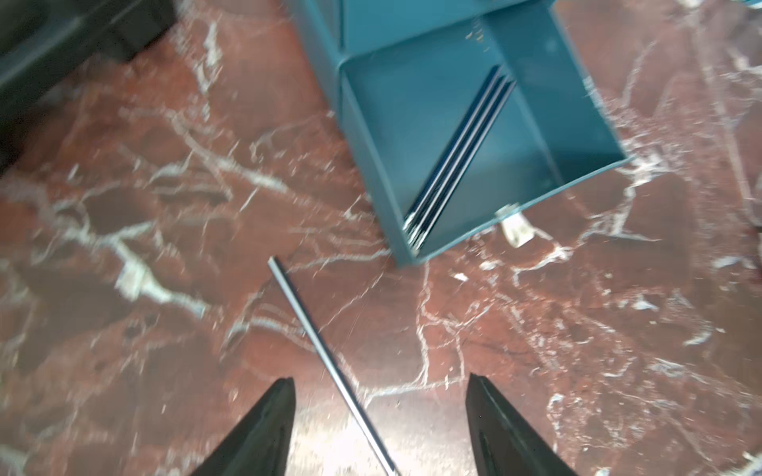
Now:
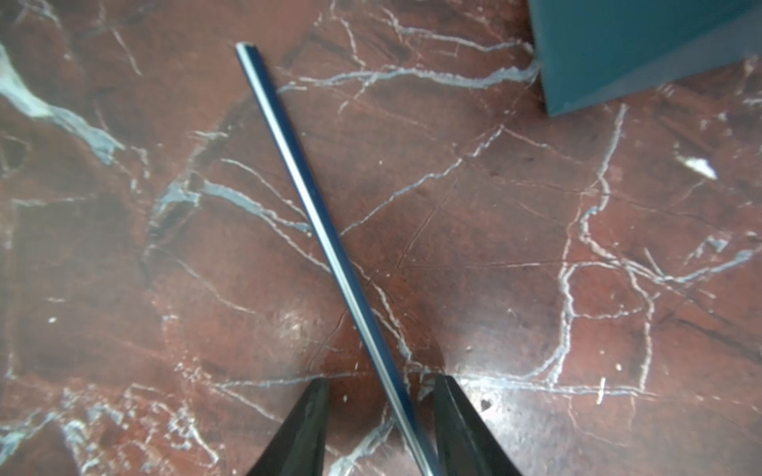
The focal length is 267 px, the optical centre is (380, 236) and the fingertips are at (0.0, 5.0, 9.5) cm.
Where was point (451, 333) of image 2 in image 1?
[375, 369]
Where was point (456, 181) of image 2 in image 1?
[366, 298]
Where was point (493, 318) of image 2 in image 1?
[393, 358]
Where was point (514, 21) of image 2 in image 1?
[379, 233]
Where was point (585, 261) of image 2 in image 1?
[426, 324]
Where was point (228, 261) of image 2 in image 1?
[264, 355]
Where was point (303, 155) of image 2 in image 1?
[299, 298]
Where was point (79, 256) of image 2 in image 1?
[183, 368]
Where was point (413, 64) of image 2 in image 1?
[342, 254]
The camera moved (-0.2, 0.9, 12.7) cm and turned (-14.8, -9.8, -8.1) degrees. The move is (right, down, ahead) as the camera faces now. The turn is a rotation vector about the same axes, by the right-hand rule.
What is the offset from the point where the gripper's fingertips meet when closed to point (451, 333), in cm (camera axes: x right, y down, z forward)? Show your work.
Match in image 1: (375, 369)
Lens distortion: small
Without the rotation = (375, 369) rotated by (14.8, 9.8, 8.1) degrees = (407, 293)
Shift in x = 407 - 451 = -44 px
Pixels from centre = 407 - 380 = 27 px
Depth = (focal length · move right - pixels from centre · move ahead) / shift = (267 · (-0.2) - 27 · 12.7) / (-44) = (-53.4 - 342.9) / (-44) = -396.3 / (-44) = 9.0 cm
Right of the camera ≈ 2.4 cm
Down from the camera ≈ 3.0 cm
Offset = (right, down, depth) - fingertips = (2.4, 3.0, 9.0) - (0.0, 5.0, 9.5) = (2.4, -2.0, -0.5) cm
Would the fingertips close on that exact spot? no
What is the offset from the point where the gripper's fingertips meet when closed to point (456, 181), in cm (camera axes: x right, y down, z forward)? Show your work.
Match in image 1: (366, 298)
Lens distortion: small, but non-square pixels can throw off triangulation
Depth ≈ 9.2 cm
Right of the camera = (x - centre x) · depth / focal length = (456 - 380) · 9.2 / 267 = 2.6 cm
Down from the camera = (y - centre y) · depth / focal length = (181 - 236) · 9.2 / 267 = -1.9 cm
Offset = (right, down, depth) - fingertips = (2.6, -1.9, 9.2) - (0.0, 5.0, 9.5) = (2.6, -6.9, -0.3) cm
Would the fingertips close on that exact spot? no
